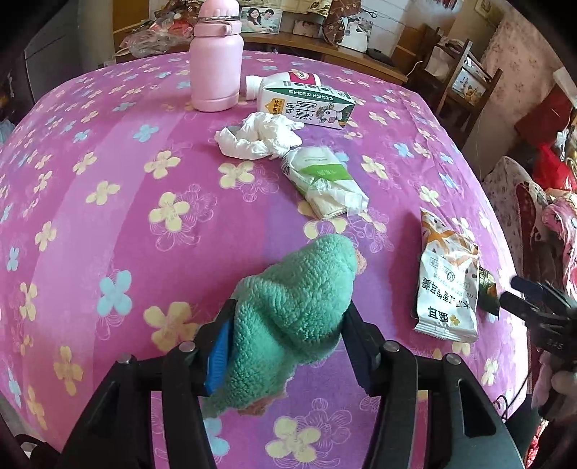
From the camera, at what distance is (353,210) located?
19.3 centimetres

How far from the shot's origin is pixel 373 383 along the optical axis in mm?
62

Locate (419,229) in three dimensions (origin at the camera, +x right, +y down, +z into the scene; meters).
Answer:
(0.143, -0.020, 0.211)

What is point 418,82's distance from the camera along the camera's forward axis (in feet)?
3.319

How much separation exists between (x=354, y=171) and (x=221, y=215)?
153 mm

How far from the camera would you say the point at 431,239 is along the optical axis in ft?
0.570

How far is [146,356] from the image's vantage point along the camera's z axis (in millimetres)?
113

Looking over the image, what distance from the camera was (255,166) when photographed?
0.206 metres

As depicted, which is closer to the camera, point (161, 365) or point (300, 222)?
point (161, 365)

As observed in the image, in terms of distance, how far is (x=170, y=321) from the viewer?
12.9 centimetres

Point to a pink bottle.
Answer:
(216, 58)

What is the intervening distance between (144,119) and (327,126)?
25.7 centimetres

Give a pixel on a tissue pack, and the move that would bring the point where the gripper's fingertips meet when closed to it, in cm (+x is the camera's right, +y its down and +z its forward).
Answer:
[324,180], offset (3.3, -9.4, 5.7)

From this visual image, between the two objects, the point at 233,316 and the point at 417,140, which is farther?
the point at 417,140

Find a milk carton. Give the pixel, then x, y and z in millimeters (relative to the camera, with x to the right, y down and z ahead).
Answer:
(306, 104), at (23, -175, 228)

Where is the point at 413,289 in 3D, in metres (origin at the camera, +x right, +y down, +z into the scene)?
(0.113, 0.037, 0.175)

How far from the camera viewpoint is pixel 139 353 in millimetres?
113

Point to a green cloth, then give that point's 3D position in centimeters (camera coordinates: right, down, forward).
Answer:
(295,306), at (0.4, 2.7, 10.1)

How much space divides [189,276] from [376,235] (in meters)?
0.162

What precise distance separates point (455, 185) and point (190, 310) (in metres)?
0.404

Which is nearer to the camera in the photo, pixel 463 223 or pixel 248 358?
pixel 248 358
